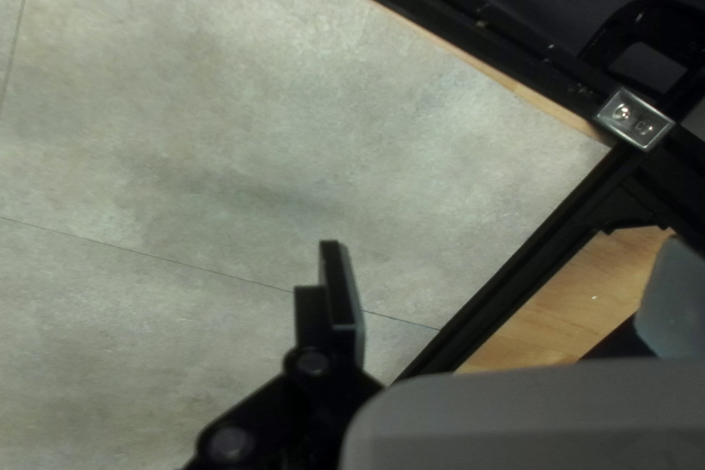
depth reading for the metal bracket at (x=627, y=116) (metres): 0.287
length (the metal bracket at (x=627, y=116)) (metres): 0.034
